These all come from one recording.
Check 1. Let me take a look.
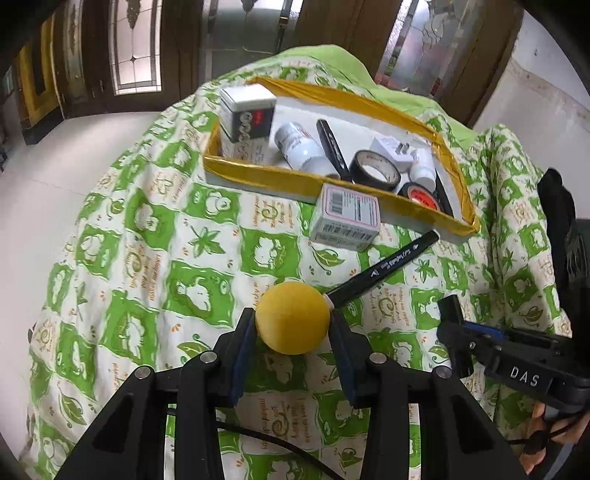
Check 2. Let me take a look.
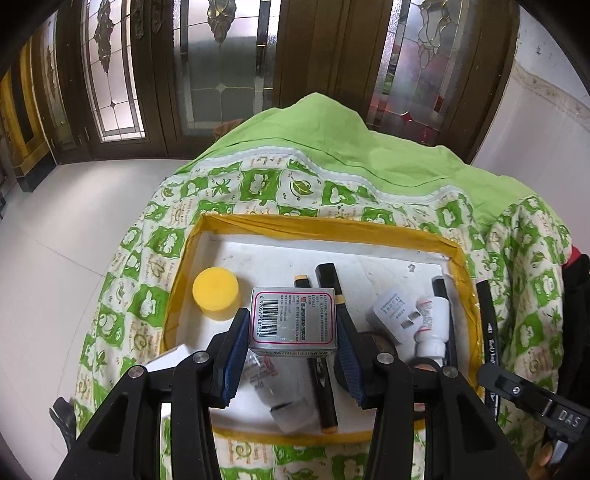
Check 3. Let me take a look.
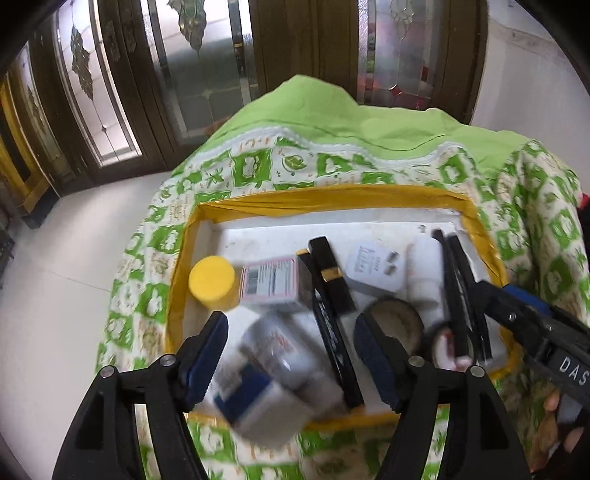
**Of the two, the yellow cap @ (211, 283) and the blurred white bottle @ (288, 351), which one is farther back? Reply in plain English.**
The yellow cap, I'd say.

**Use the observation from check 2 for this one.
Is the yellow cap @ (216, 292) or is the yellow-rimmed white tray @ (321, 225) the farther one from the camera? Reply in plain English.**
The yellow-rimmed white tray, it's more distant.

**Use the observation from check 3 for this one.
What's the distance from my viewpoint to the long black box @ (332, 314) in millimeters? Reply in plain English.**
172 mm.

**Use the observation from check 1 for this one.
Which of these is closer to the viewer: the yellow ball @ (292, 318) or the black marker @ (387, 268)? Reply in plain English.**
The yellow ball, by the look of it.

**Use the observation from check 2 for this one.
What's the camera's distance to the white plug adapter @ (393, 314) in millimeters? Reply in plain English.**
It's about 191 mm away.

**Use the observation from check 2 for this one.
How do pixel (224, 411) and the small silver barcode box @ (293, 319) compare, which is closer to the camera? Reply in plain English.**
It looks like the small silver barcode box @ (293, 319) is nearer.

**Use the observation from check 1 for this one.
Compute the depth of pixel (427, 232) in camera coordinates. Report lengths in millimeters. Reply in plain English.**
Depth: 197 mm.

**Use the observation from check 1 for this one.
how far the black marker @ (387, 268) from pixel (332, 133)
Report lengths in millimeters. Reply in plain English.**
The distance is about 178 mm.

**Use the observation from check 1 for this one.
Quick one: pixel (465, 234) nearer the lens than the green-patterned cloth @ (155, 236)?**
No.

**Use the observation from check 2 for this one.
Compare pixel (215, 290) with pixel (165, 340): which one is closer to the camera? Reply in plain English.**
Pretty sure it's pixel (165, 340).

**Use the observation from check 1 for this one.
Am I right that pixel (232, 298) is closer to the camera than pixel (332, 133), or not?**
Yes.

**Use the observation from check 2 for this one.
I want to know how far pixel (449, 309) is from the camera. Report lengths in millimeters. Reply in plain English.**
Depth: 190 mm.

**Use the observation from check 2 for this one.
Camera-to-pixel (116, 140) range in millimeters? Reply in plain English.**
Roughly 1048 mm.

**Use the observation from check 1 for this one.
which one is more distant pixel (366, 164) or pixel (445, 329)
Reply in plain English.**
I'd go with pixel (366, 164).

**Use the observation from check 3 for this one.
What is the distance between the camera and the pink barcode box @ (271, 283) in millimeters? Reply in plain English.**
Close to 161 mm.

